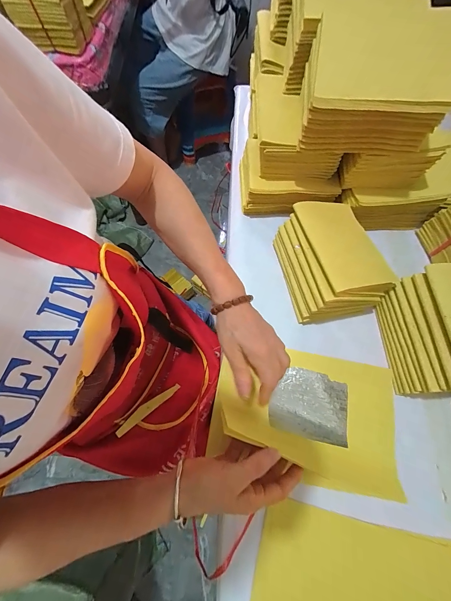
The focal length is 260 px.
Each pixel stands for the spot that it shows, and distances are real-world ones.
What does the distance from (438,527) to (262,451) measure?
29.3cm

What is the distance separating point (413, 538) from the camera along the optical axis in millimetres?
353

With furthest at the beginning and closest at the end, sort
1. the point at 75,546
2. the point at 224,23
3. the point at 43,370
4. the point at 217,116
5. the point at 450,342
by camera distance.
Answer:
the point at 217,116, the point at 224,23, the point at 450,342, the point at 75,546, the point at 43,370

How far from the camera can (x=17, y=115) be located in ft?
0.511

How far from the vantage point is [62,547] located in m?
0.228

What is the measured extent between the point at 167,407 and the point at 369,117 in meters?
0.511

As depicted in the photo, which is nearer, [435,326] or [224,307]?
[224,307]

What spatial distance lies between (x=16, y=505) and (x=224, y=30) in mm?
1576

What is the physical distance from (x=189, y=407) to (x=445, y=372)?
14.83 inches

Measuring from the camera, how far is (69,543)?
0.229 m

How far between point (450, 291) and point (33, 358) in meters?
0.457

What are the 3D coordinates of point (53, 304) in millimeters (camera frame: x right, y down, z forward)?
(-115, 2, 172)

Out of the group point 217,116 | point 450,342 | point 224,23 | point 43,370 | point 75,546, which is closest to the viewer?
point 43,370

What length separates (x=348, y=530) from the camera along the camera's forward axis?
1.212ft

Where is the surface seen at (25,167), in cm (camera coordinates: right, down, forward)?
(-13.0, -8.7, 16.8)

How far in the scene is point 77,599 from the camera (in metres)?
0.574

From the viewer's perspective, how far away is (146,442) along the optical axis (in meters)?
0.418

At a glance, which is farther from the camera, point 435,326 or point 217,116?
point 217,116

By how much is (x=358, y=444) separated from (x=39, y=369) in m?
0.356

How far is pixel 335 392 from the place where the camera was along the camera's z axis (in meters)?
0.350

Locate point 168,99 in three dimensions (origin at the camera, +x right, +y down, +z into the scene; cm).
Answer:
(-26.8, -93.5, 120.0)

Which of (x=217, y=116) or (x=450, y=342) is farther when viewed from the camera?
(x=217, y=116)

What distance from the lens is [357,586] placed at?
1.066 feet
